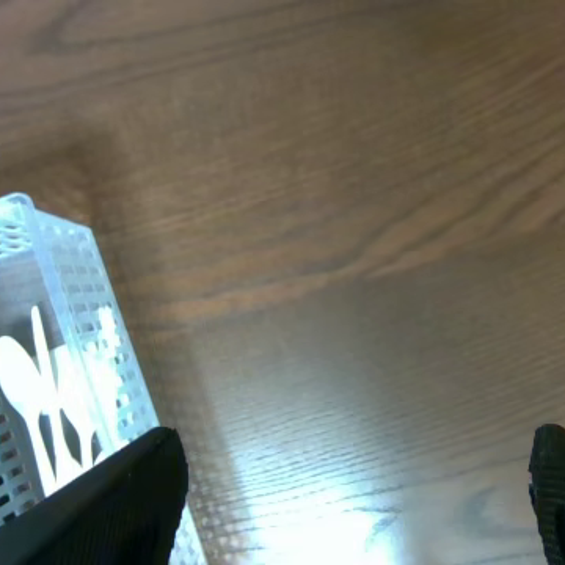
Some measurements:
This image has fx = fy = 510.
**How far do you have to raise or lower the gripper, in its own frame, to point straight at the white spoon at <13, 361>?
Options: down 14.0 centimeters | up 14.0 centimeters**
down 14.0 centimeters

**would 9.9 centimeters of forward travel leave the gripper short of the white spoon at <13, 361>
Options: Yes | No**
Yes

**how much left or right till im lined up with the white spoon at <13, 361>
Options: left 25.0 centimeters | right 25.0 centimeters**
left 25.0 centimeters

